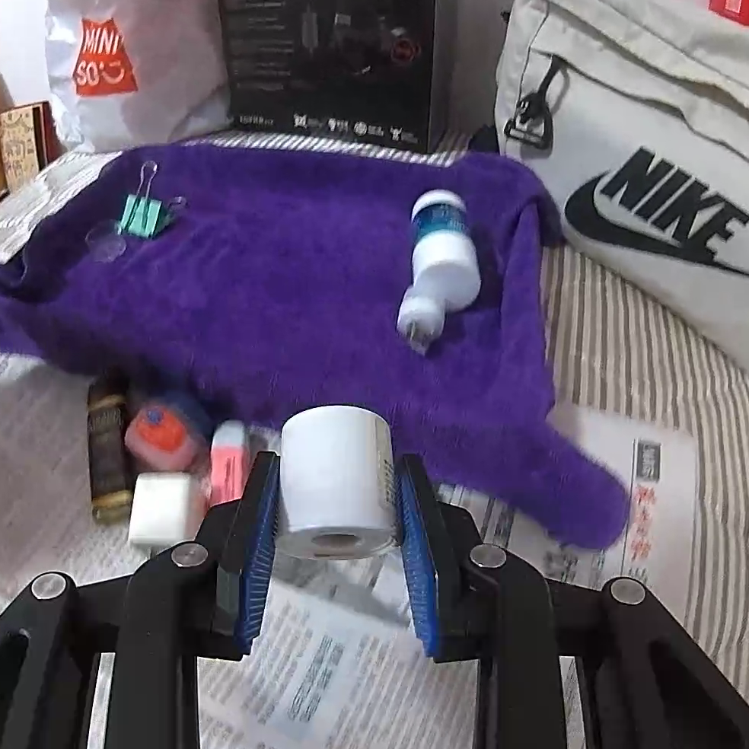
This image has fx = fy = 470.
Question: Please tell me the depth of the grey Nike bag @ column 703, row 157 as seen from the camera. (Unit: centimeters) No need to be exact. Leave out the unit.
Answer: 19

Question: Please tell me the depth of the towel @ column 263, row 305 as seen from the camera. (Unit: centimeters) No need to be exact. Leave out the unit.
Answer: 26

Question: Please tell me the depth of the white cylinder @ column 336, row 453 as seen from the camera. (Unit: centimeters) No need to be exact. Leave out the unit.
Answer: 10

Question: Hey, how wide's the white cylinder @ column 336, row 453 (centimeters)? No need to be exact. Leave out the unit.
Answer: 3

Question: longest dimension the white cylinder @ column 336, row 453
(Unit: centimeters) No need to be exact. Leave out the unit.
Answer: 4

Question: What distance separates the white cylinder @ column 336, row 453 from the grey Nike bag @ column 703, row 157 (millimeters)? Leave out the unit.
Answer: 262

